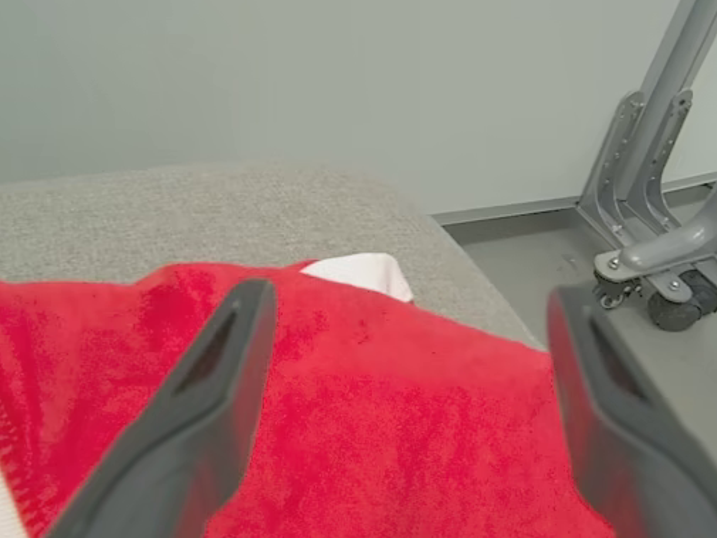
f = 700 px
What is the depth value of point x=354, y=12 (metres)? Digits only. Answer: 0.629
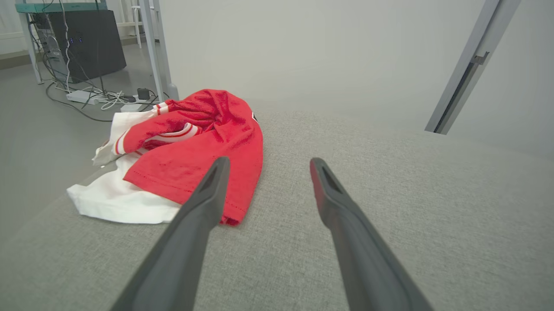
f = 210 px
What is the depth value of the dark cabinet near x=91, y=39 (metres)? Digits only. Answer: 1.612
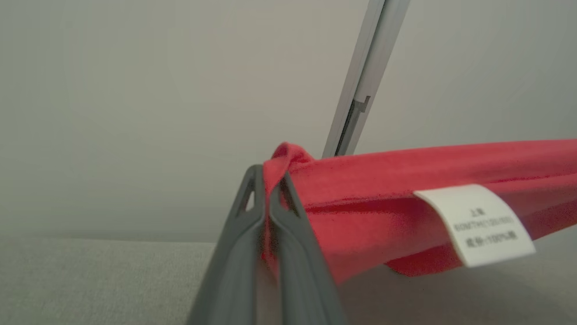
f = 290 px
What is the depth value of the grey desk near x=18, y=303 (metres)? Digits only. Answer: 0.262
